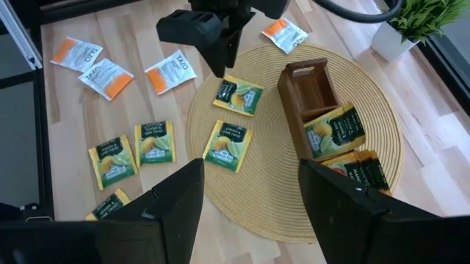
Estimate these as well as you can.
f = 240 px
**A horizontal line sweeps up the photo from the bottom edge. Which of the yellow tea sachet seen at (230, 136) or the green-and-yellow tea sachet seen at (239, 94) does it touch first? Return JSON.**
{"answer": "the yellow tea sachet"}

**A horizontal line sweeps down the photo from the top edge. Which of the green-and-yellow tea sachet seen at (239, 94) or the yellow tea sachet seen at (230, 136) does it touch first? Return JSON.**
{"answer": "the green-and-yellow tea sachet"}

